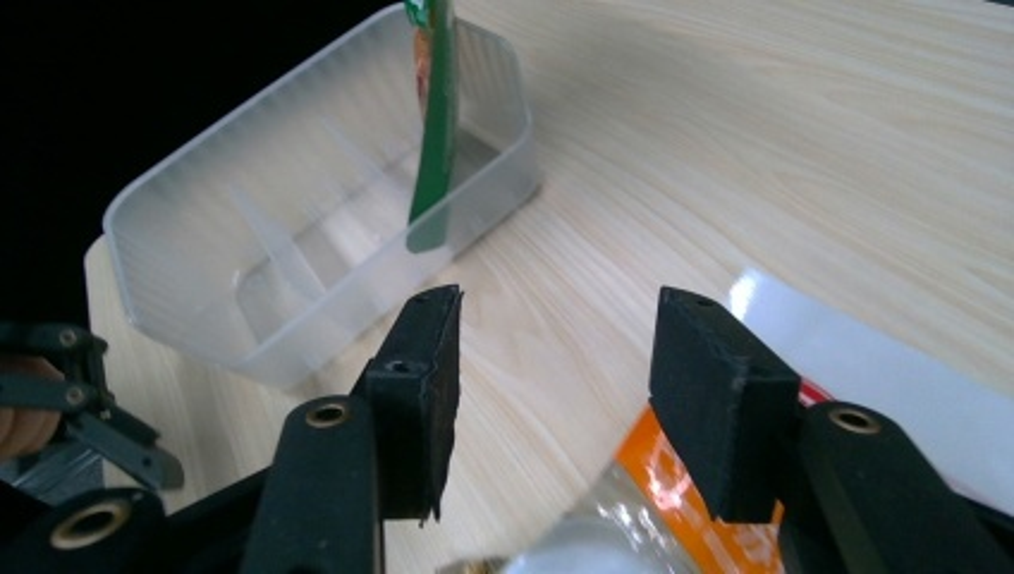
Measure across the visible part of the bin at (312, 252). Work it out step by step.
Real size ≈ 23.7 cm
Edges: (145, 333), (520, 68)
Size in the image = √((520 − 145)² + (333 − 68)²) = 459 px
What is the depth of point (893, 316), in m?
0.23
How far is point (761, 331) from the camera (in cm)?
20.1
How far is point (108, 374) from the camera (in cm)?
37.0
